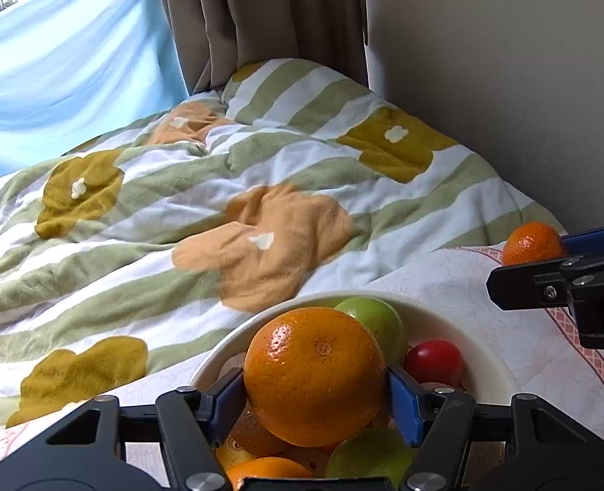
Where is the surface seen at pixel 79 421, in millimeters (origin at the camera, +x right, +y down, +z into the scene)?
(-60, 45, 78)

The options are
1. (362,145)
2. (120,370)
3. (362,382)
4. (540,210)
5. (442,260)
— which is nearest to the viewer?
(362,382)

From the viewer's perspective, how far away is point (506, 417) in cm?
8.4

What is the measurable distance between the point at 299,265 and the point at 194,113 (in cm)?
65.5

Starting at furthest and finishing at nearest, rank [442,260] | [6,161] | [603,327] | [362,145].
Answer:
[6,161] → [362,145] → [442,260] → [603,327]

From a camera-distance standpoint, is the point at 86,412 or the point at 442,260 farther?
the point at 442,260

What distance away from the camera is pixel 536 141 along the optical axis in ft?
2.387

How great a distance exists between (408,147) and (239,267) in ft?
1.356

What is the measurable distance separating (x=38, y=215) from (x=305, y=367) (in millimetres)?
877

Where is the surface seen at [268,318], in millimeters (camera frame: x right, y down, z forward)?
(-21, 46, 231)

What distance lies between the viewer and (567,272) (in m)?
0.101

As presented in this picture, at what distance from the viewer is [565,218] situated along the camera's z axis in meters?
0.719

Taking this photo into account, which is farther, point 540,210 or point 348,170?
point 348,170

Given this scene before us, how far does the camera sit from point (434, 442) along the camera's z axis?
7.1 centimetres

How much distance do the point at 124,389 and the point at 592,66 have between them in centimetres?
88.7

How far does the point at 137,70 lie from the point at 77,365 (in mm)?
1072

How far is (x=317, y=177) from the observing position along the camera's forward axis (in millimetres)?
661

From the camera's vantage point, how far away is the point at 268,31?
97.9 cm

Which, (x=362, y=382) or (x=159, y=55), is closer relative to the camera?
(x=362, y=382)

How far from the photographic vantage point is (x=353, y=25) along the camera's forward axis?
1112mm

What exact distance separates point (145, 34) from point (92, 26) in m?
0.201

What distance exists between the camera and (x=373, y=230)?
0.594 m

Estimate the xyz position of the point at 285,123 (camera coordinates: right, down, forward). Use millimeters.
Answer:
(-43, -306, 902)
